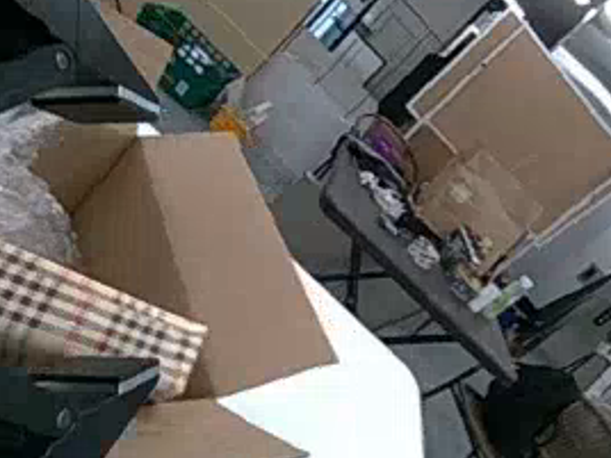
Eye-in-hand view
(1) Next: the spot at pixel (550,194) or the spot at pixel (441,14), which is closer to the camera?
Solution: The spot at pixel (550,194) is the nearer one.
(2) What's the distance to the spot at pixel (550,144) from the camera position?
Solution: Looks like 3.18 m.
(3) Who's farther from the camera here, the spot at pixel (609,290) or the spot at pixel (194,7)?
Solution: the spot at pixel (609,290)
